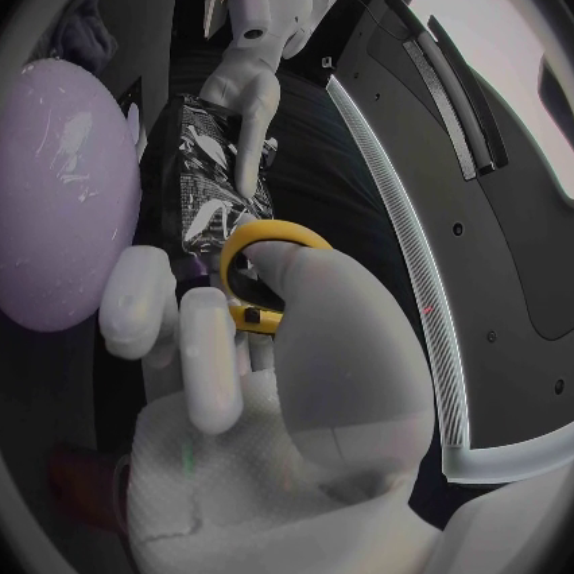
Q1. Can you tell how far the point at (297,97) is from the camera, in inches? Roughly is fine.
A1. Around 59 inches

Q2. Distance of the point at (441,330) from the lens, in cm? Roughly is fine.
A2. Around 102 centimetres

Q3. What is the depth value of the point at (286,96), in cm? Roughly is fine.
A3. Around 142 centimetres

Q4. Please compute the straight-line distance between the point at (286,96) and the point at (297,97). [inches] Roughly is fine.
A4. Around 6 inches

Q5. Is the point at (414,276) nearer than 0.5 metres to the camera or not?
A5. No

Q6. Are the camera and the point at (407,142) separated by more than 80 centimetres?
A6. Yes

